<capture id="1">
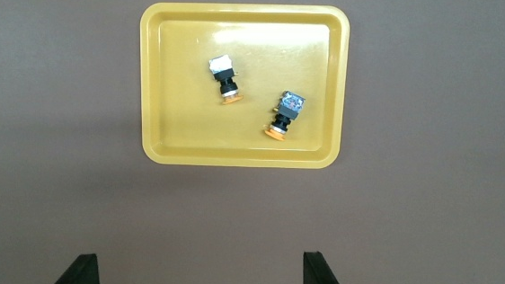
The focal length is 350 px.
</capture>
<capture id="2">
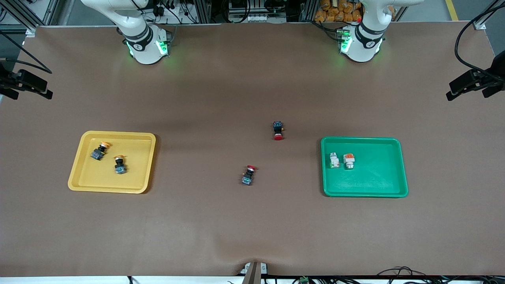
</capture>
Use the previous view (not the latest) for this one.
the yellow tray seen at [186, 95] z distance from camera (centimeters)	60
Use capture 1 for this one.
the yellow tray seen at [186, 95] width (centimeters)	33
